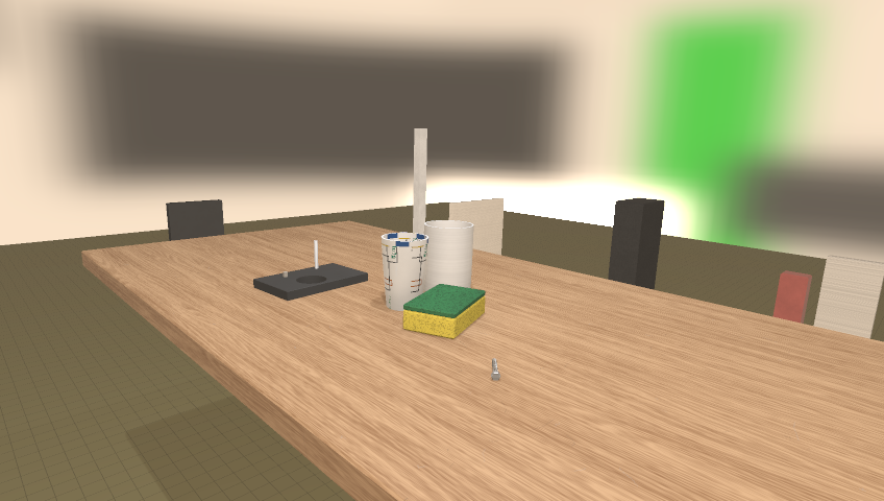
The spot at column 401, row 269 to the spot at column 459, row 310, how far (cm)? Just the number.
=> 10.6
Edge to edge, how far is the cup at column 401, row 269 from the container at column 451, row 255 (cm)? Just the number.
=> 3.0
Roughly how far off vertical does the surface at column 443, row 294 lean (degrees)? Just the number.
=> 90
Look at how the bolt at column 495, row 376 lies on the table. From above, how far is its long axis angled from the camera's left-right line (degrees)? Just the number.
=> 87
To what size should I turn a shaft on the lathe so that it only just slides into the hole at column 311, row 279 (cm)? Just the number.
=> 4.3
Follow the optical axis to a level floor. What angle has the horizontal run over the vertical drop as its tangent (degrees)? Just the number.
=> 78
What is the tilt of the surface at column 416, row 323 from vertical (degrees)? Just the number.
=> 0
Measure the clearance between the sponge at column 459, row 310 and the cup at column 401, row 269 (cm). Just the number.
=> 1.4
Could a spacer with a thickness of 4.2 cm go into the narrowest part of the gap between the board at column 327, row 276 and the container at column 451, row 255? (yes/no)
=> Yes
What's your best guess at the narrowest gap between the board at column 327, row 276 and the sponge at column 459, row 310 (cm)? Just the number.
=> 15.5
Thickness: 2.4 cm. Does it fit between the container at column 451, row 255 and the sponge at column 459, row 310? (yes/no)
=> Yes
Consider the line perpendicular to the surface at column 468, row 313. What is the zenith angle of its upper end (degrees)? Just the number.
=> 89
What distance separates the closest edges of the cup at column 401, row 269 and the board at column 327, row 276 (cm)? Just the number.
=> 9.7
